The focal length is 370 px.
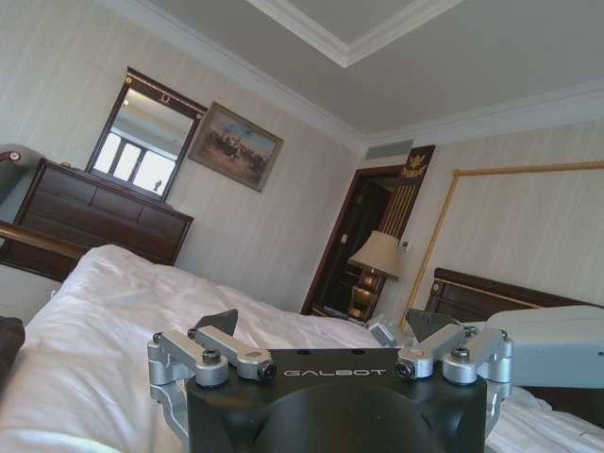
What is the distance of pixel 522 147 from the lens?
250.9 centimetres

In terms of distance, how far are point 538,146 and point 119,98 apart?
3303 mm

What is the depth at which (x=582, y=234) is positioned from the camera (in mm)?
1991

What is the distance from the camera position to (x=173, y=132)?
3.445m

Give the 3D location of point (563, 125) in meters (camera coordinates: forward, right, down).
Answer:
(2.315, 1.630, -0.680)

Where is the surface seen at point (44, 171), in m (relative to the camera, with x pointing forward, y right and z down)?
(2.701, -1.900, -0.455)

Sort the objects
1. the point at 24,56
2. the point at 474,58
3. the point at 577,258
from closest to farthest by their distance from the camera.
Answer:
the point at 577,258, the point at 474,58, the point at 24,56

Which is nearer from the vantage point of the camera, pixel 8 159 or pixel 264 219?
pixel 8 159

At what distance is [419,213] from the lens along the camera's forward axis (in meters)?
3.142

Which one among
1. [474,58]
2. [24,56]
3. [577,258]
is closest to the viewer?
[577,258]

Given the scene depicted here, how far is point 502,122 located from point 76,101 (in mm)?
3441

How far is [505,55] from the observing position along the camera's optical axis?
89.33 inches

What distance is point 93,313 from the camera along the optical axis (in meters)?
0.700

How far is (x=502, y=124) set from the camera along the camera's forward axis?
2.732 meters

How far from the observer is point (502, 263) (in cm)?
232.2

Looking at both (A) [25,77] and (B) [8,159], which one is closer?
(B) [8,159]

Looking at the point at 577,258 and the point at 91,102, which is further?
the point at 91,102

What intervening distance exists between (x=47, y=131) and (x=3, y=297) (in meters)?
2.523

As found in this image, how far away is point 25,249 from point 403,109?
10.812 ft

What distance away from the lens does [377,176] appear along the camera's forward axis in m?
3.964

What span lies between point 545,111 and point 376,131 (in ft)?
6.114

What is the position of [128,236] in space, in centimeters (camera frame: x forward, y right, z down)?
(297.0, -140.4, 2.6)

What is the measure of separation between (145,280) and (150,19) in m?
3.057
